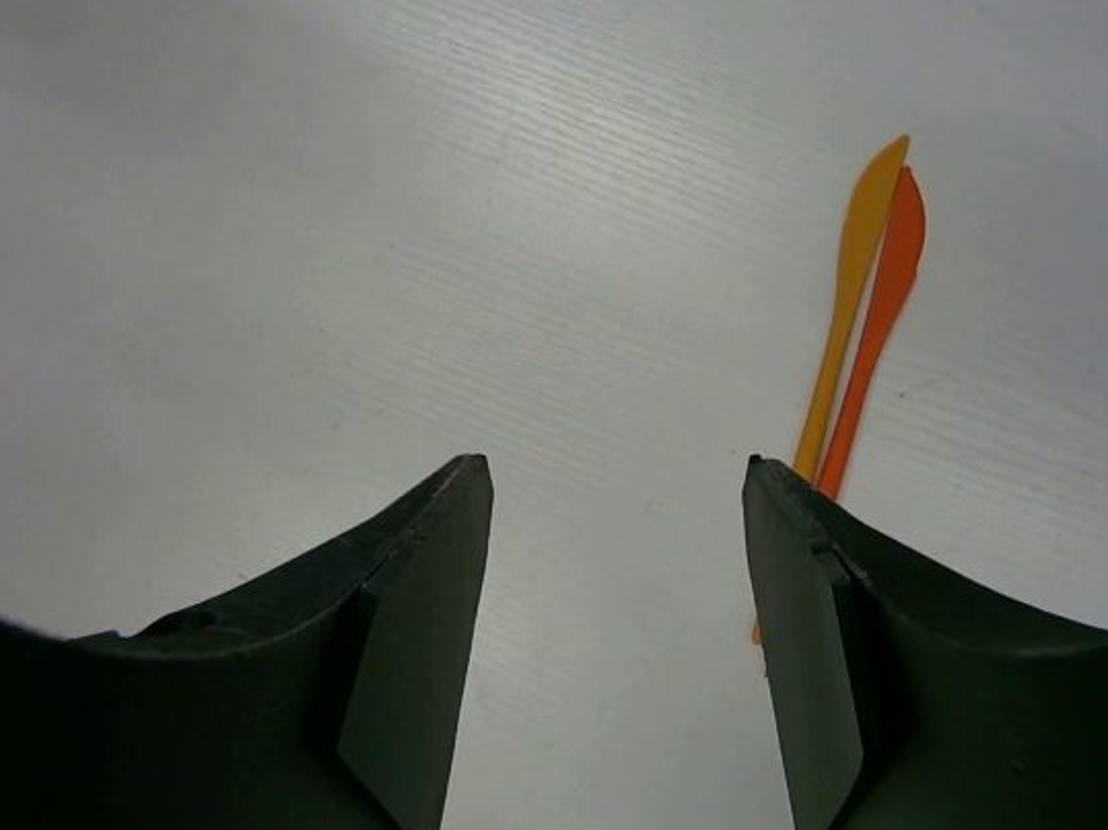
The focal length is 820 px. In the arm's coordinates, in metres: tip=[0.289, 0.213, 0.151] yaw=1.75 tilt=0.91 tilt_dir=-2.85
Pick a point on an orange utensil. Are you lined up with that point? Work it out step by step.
Orange utensil: pixel (905, 231)
Spot straight below the gripper: (680, 438)
Gap right in the picture ≈ 0.080 m
Gap up in the picture ≈ 0.073 m
Picture right, in the arm's axes = (cos(yaw), sin(yaw)) = (cos(1.75), sin(1.75)) = (-0.178, 0.984)
Picture up, in the arm's axes = (-sin(yaw), cos(yaw)) = (-0.984, -0.178)
Move = gap right × picture right + gap up × picture up = 0.080 × (-0.178, 0.984) + 0.073 × (-0.984, -0.178) = (-0.086, 0.066) m
Target = tip + move = (0.289, 0.213) + (-0.086, 0.066) = (0.203, 0.279) m
Distance to move = √((-0.086)² + 0.066²) = 0.108 m
Lined up (within 0.02 m)? 0.108 ≥ 0.02, so no
